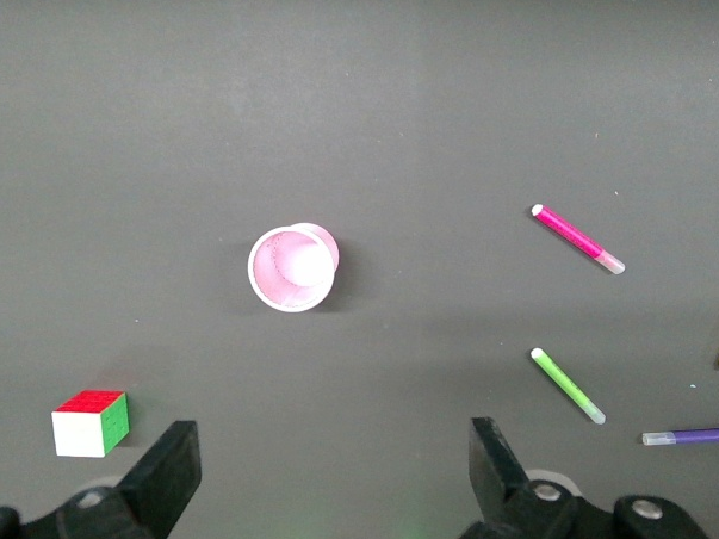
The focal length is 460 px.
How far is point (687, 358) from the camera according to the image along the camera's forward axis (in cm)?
57.1

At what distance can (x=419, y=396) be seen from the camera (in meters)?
0.600

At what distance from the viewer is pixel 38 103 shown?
55.6 cm

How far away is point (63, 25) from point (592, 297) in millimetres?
705

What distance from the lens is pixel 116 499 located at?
0.106 meters

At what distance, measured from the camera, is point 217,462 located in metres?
0.633

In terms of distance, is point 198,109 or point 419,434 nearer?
point 198,109

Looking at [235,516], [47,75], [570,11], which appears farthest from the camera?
[235,516]

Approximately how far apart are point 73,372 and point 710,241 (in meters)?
0.827

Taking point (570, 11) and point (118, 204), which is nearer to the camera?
point (570, 11)

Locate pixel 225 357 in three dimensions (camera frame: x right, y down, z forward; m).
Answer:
(-0.174, 0.115, 0.604)

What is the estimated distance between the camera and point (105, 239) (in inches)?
22.97

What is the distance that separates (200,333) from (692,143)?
2.087 ft

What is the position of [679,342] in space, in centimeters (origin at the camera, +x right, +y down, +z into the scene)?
(40.0, 9.2, 56.8)

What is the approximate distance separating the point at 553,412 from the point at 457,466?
0.147m

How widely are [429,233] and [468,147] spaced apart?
10.9cm

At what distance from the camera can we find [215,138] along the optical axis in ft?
1.815

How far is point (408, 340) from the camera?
0.586 metres

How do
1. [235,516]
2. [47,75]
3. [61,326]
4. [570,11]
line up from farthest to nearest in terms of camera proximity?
[235,516] > [61,326] > [47,75] > [570,11]

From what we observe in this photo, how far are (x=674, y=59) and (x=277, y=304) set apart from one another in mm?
515

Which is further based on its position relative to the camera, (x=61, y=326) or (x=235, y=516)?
(x=235, y=516)

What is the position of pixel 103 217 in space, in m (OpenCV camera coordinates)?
(-0.320, -0.065, 0.578)

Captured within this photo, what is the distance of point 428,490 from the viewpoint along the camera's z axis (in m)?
0.624
